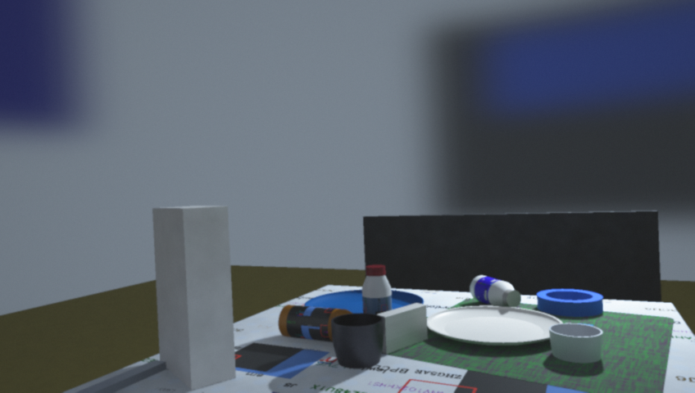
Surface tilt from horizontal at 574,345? Approximately 85°
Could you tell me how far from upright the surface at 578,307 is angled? Approximately 0°
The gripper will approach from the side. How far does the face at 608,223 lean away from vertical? Approximately 0°
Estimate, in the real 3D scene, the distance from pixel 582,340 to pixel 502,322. Approximately 19 cm
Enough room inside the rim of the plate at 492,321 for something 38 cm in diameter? No
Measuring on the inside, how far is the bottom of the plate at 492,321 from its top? Approximately 1 cm
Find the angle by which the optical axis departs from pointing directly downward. Approximately 89°
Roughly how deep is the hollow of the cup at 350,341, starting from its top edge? Approximately 5 cm
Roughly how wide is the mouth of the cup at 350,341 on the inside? Approximately 6 cm
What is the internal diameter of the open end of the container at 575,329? Approximately 6 cm
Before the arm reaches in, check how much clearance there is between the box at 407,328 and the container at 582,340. Approximately 17 cm
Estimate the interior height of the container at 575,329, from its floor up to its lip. Approximately 3 cm
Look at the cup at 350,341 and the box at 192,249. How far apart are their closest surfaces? Approximately 12 cm
